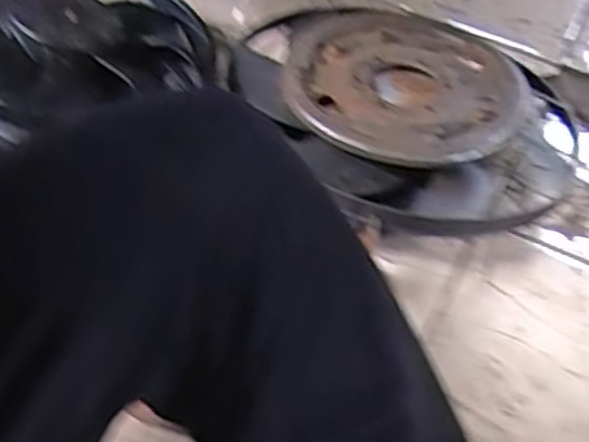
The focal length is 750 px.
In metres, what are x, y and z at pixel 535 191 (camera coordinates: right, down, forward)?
(0.314, -0.037, 0.969)

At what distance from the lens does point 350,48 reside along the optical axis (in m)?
0.97

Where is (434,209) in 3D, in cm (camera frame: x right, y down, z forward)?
(15.3, -1.1, 80.8)

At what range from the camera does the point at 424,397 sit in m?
0.46

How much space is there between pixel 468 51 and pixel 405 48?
81 mm

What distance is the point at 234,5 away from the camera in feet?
3.81

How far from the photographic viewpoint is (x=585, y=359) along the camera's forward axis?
804mm

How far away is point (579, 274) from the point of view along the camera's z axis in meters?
0.89

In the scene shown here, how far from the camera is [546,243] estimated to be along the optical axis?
0.92 meters

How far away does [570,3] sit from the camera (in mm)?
1214

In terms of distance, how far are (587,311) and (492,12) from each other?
1.867 ft

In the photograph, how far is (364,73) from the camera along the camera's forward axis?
0.92 m

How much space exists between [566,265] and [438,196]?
20.3cm

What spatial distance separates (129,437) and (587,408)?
462mm

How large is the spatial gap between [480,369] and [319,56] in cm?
42.9

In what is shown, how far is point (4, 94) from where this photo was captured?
0.79 m

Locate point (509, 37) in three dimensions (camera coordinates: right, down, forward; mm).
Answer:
(343, -291, 1205)
